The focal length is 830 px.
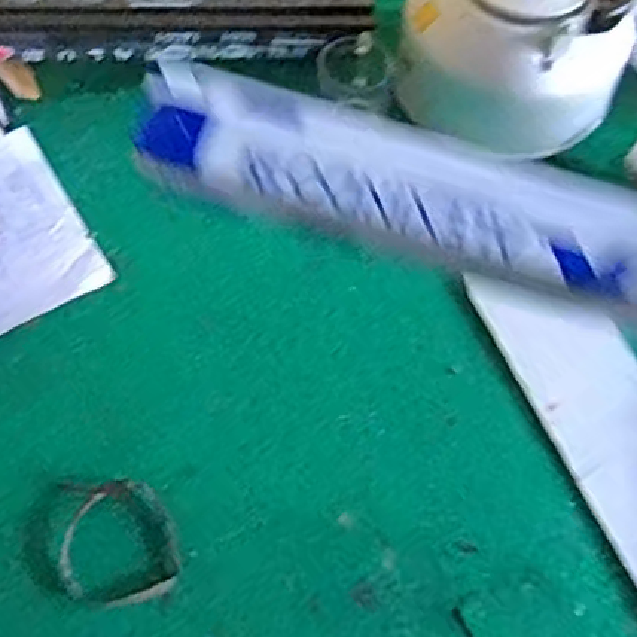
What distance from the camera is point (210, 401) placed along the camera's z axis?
724mm

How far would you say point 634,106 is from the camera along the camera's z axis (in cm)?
88.6

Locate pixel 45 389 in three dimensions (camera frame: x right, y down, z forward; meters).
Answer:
(-0.243, 0.060, 0.730)

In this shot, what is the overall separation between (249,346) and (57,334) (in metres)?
0.18

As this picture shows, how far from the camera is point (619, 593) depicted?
670mm

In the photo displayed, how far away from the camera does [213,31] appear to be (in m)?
0.82

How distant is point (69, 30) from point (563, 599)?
65.5cm

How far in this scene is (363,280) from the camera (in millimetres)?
790

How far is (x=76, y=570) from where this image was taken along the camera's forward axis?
65.8 centimetres

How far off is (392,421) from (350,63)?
14.95 inches

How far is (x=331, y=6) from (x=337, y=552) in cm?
56.3

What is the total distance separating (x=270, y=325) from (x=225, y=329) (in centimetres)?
4.1

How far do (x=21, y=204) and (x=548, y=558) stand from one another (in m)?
0.58

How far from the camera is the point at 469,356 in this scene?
0.76 metres

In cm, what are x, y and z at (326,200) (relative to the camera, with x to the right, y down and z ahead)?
(0.3, -6.7, 45.6)

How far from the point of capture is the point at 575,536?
27.09 inches

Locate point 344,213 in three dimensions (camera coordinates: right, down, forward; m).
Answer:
(0.013, -0.059, 0.455)

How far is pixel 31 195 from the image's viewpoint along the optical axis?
82.5 centimetres
